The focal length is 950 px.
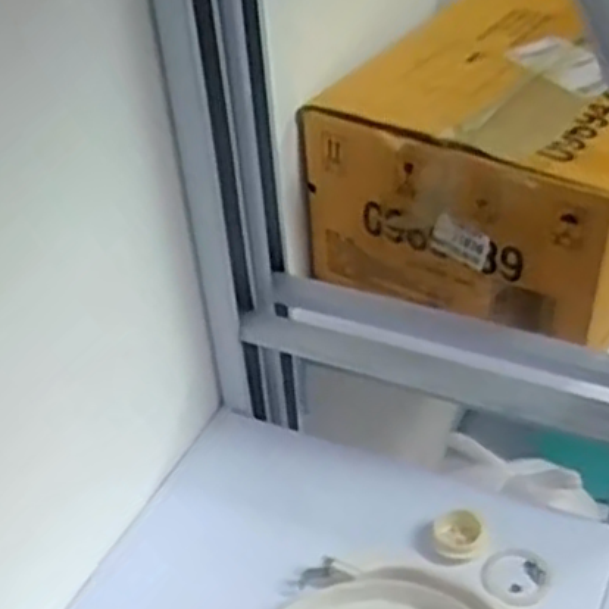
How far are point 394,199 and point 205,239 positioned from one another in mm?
237

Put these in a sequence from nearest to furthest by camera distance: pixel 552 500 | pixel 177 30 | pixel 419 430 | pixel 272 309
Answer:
pixel 177 30
pixel 272 309
pixel 552 500
pixel 419 430

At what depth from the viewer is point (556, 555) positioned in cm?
82.3

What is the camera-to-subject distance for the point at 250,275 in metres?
0.882

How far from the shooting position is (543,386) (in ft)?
2.630

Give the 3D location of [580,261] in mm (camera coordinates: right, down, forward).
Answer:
(256, -39, 884)

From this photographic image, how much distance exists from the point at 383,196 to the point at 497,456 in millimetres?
808

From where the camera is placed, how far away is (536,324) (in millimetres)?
956

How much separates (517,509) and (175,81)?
455mm

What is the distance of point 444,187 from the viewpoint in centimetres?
92.9

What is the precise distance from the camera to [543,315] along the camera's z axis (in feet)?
3.097

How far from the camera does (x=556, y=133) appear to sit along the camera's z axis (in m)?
1.001

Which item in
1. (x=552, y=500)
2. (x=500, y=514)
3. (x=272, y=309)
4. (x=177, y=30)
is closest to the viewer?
(x=177, y=30)

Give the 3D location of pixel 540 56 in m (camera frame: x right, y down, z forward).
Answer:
(0.283, -0.291, 1.176)

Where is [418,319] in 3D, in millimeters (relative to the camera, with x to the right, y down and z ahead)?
(107, 15, 892)

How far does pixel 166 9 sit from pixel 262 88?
0.123 m

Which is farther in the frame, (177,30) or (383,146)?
(383,146)

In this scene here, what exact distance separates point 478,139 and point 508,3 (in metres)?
0.213

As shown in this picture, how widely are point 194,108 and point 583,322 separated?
1.405 feet

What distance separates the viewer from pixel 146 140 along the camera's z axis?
0.754 metres

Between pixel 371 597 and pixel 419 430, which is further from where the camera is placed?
pixel 419 430

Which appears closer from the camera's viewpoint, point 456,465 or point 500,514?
point 500,514

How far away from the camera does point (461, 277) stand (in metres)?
0.972
